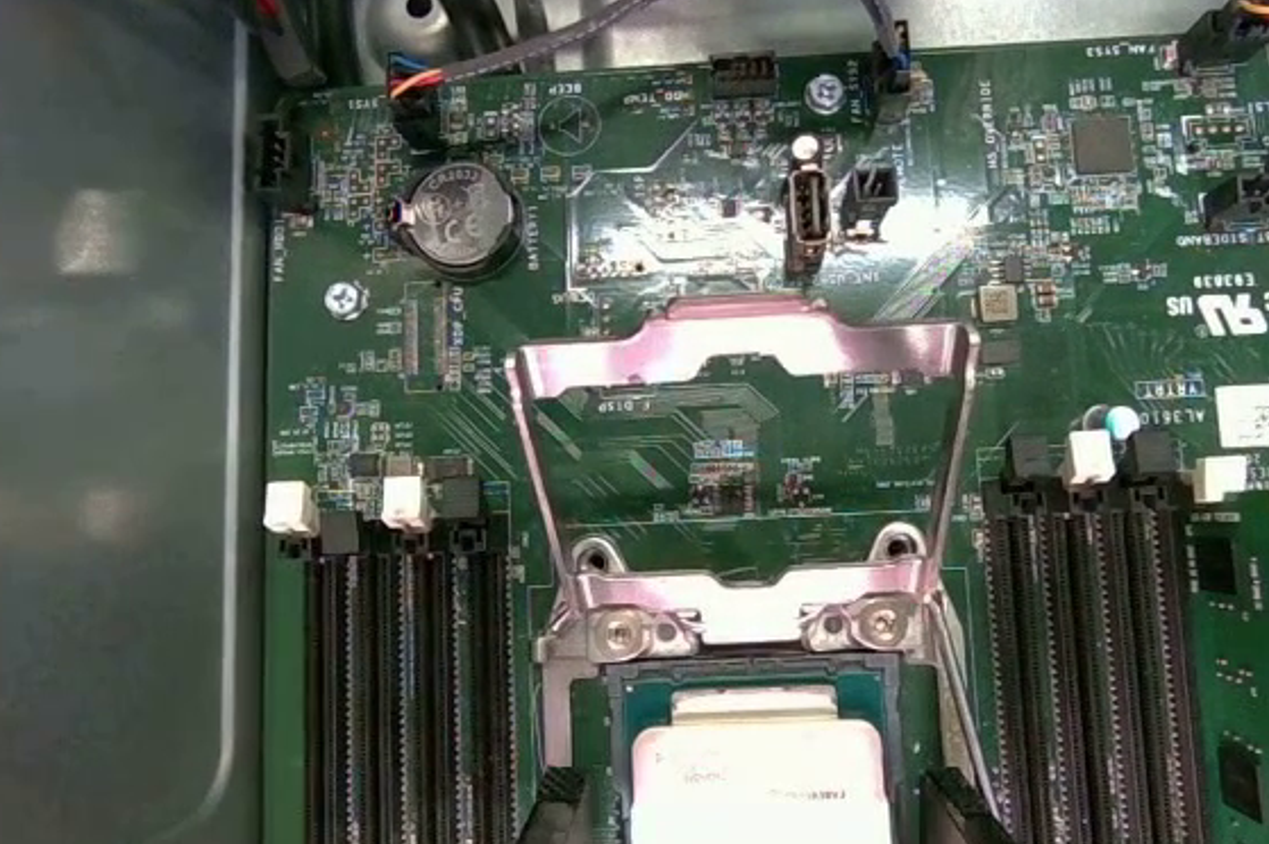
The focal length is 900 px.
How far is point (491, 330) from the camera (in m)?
0.172
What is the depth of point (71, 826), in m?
0.122
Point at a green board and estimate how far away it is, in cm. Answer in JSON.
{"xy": [643, 182], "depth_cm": 17.4}
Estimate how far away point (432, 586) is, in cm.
16.4
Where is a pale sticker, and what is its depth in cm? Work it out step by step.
Pixel: (1254, 414)
Opposite edges: (1251, 386), (1256, 447)
Size in pixels = √((1256 - 1251)² + (447 - 386)²) = 61 px
Real size ≈ 1.1 cm
Depth = focal length × real size / size in pixels = 900 × 1.1 / 61 = 16.2 cm
